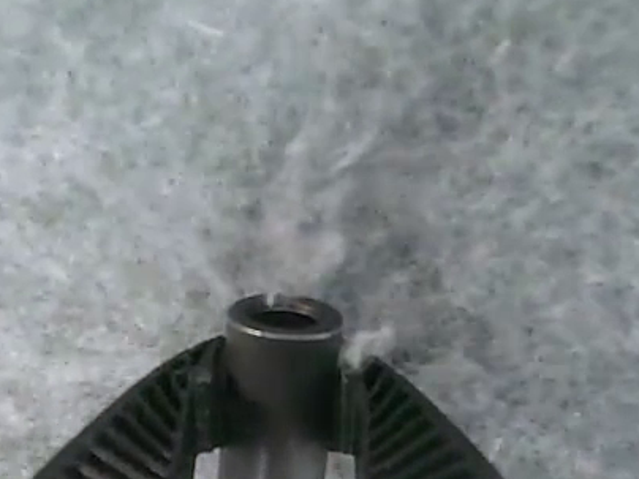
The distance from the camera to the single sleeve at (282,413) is 4.5 inches.
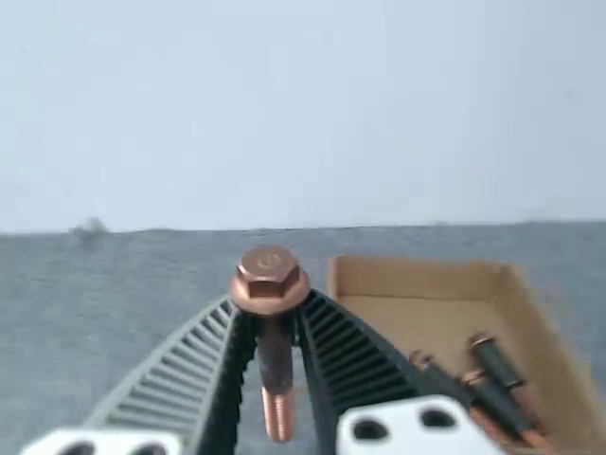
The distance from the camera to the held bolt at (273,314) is 4.2 inches.
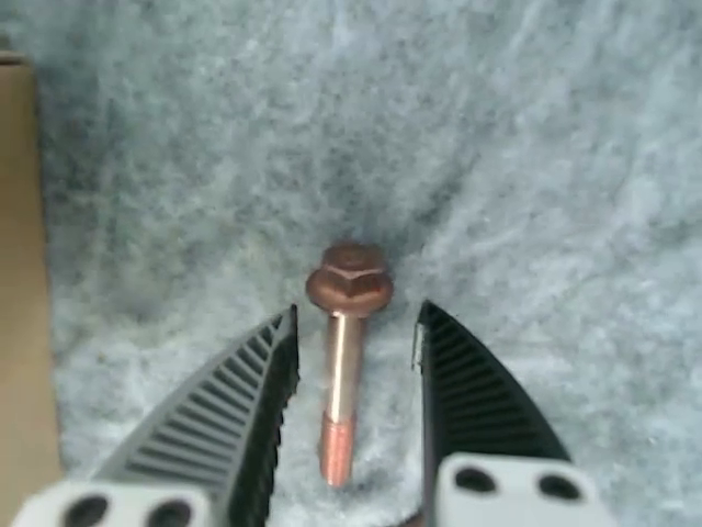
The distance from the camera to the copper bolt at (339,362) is 4.9 inches.
